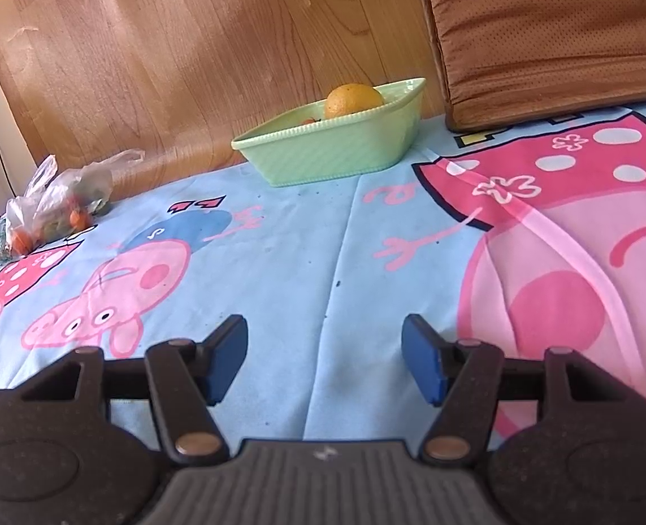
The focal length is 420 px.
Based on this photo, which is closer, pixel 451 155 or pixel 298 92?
pixel 451 155

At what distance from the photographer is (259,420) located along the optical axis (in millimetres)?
157

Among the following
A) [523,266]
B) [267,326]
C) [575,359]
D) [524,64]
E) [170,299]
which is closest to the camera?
[575,359]

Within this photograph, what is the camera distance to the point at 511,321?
0.499 ft

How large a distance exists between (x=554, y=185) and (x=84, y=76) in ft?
2.155

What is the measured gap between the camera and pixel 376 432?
0.443ft

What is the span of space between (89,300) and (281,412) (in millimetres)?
226

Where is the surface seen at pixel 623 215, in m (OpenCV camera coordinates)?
(0.151, -0.020, 0.172)

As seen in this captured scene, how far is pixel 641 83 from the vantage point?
301 mm

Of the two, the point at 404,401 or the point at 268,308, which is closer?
the point at 404,401

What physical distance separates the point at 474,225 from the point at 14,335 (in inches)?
14.38

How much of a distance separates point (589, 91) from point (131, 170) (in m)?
0.608

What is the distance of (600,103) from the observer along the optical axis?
286 mm

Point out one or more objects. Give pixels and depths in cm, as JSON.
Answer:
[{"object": "orange", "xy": [352, 100], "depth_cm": 39.5}, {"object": "brown cushion", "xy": [565, 13], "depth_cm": 36.4}, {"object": "pale green dish", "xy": [333, 149], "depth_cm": 32.9}]

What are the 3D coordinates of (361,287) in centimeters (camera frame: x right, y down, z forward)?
(1.9, 1.3, 20.6)

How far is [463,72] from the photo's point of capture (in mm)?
436

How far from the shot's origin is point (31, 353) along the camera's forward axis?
0.833 ft

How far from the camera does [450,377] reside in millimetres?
91
